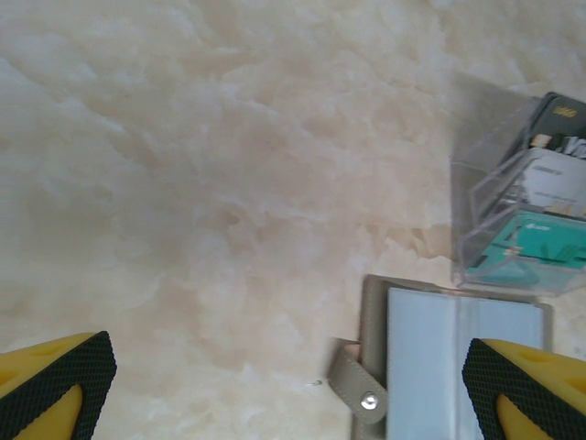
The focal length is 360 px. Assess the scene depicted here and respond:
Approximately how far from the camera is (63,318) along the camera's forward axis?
0.17 metres

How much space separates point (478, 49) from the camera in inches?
11.90

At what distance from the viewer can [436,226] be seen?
0.847ft

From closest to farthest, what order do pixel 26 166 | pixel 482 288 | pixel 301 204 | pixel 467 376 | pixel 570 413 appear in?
1. pixel 570 413
2. pixel 467 376
3. pixel 26 166
4. pixel 301 204
5. pixel 482 288

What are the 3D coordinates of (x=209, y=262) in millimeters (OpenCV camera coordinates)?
(-44, 22, 202)

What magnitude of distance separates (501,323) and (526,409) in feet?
0.69

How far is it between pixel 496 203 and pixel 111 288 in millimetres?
240

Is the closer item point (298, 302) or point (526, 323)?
point (298, 302)

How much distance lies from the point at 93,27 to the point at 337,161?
0.16 meters

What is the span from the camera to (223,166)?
214mm

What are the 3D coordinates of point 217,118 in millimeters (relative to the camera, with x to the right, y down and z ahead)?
(-42, -63, 217)

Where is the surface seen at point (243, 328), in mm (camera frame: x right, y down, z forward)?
(-25, 59, 203)

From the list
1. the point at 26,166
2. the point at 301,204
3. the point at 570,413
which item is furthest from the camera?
the point at 301,204

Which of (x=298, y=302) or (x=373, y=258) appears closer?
(x=298, y=302)

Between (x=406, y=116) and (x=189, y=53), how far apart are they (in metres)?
0.16

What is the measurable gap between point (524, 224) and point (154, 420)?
24.1 cm

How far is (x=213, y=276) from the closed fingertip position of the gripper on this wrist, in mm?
116

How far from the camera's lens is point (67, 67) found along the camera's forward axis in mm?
194

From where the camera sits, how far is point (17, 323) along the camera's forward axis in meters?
0.17

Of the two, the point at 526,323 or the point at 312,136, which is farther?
the point at 526,323

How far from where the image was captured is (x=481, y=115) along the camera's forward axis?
291 mm

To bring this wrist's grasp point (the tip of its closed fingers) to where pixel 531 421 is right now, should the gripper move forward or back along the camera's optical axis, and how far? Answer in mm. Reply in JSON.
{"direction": "back", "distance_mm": 23}

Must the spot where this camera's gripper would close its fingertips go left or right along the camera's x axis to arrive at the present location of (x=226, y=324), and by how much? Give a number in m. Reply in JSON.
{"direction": "left", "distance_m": 0.034}

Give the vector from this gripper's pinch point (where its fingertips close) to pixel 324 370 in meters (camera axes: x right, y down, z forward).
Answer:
(0.022, 0.054, 0.120)

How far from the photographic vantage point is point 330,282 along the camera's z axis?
22.4cm

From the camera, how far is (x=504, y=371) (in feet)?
0.26

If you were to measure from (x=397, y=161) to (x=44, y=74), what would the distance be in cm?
22.1
